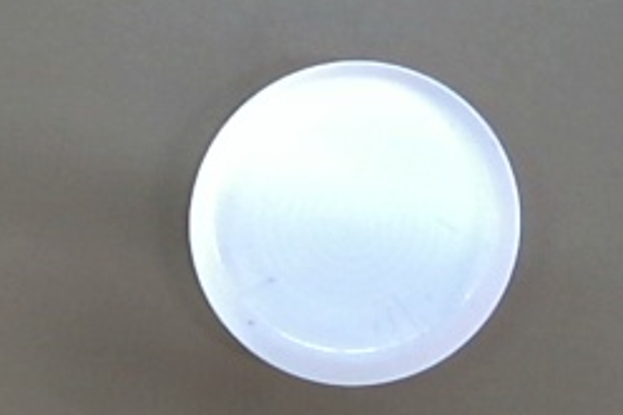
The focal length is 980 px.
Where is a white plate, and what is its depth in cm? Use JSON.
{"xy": [355, 204], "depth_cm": 55.7}
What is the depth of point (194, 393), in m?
0.583
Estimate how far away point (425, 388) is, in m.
0.578
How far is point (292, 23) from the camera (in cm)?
54.8
